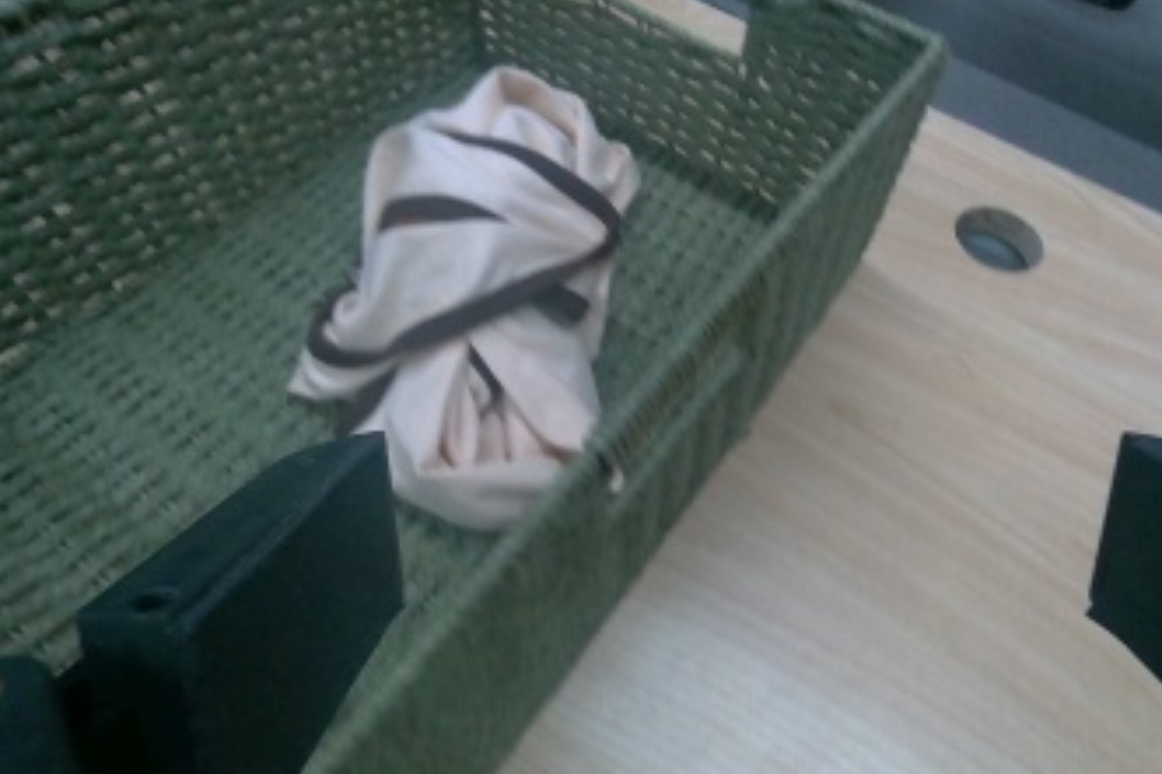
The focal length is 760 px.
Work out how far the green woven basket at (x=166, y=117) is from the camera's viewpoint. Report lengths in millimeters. 304 mm
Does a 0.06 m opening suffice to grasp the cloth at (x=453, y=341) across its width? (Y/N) N
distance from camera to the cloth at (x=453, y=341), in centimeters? 27.8 cm
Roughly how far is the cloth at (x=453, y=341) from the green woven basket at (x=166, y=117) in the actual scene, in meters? 0.157 m
